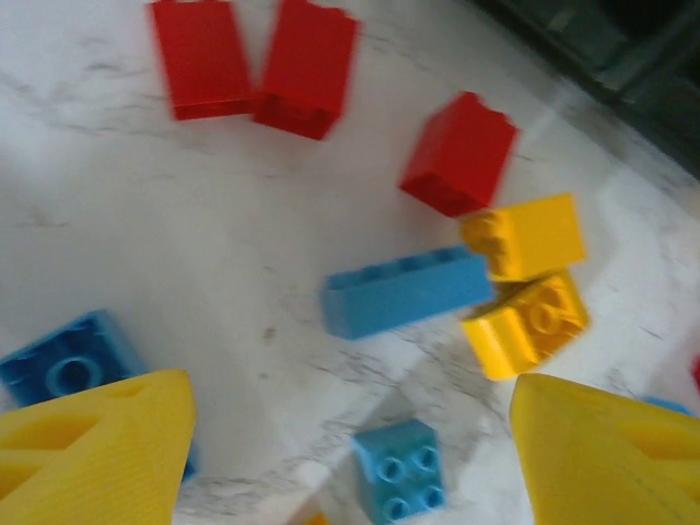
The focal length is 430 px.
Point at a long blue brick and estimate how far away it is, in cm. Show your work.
Position in the image: (407, 291)
Endpoints: (321, 312), (486, 273)
Size in the image = √((486 − 321)² + (312 − 273)²) = 170 px
Actual size ≈ 6.9 cm
Depth = focal length × actual size / size in the image = 430 × 6.9 / 170 = 17.5 cm
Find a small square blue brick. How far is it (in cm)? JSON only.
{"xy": [399, 471], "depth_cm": 16.5}
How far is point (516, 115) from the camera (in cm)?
22.1
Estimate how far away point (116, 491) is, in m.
0.067
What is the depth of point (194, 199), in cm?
16.8
